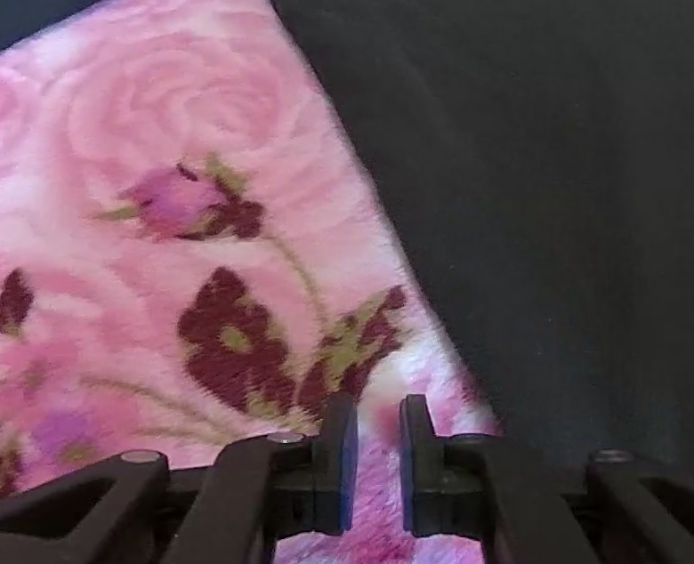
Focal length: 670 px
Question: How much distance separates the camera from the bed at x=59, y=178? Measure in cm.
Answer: 21.8 centimeters

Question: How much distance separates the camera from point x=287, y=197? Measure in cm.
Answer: 21.5 centimeters

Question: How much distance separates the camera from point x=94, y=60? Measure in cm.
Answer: 26.2 centimeters

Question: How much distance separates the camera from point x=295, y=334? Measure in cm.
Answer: 18.4 centimeters

